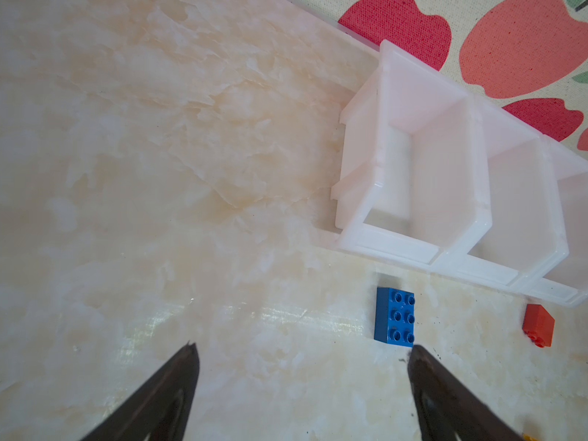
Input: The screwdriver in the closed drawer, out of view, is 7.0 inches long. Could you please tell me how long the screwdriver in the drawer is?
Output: 7.0 inches.
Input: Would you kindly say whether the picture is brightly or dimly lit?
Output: Brightly lit.
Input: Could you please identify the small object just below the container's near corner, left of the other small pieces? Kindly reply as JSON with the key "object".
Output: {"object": "blue toy brick"}
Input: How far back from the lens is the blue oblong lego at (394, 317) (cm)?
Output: around 23.4 centimetres
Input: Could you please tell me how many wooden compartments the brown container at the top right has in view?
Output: The container is white and looks plastic, with three compartments in view.
